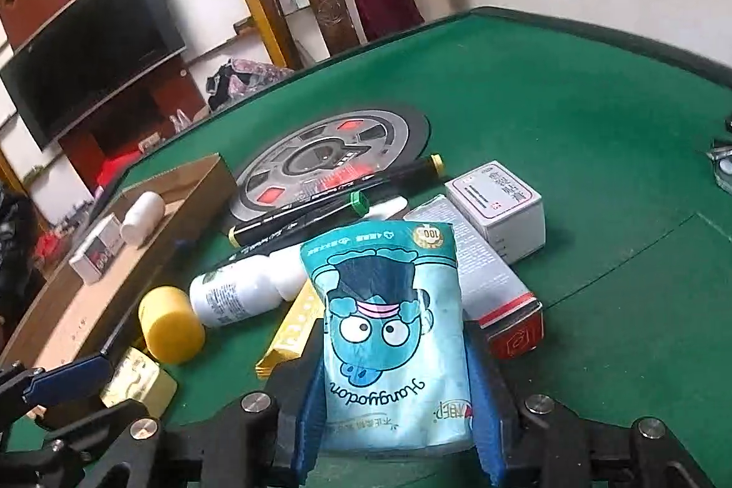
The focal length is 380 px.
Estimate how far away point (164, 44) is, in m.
1.715
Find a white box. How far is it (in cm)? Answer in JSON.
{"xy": [501, 206], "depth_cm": 18.0}
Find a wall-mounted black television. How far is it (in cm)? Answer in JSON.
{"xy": [115, 31], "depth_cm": 154.1}
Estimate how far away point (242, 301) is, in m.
0.206
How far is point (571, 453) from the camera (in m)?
0.060
